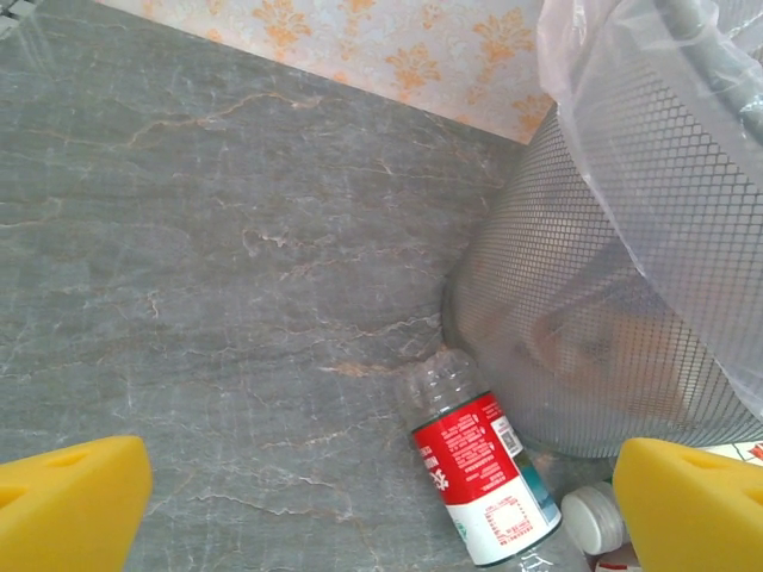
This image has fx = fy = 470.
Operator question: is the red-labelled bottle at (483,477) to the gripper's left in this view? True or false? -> false
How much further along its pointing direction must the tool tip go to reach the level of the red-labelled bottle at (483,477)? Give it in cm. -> Approx. 13.9 cm.
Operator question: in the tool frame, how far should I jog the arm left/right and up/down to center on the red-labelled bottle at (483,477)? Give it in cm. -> 6.3 cm to the right, 15.8 cm down.
